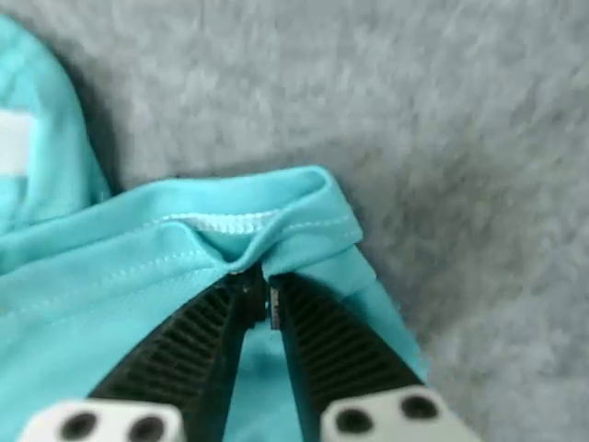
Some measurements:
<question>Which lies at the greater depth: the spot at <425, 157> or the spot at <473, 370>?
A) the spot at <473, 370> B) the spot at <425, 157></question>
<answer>A</answer>
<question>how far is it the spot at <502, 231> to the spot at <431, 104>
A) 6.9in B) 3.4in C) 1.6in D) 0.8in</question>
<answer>C</answer>
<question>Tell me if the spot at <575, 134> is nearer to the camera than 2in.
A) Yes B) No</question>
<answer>B</answer>
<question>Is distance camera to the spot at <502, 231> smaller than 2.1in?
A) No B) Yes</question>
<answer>A</answer>
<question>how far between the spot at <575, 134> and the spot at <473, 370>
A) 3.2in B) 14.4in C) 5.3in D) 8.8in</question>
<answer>A</answer>
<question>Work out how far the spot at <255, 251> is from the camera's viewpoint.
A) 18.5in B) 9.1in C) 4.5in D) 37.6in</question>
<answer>C</answer>
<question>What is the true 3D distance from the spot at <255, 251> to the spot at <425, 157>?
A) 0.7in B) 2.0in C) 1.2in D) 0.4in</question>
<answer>B</answer>
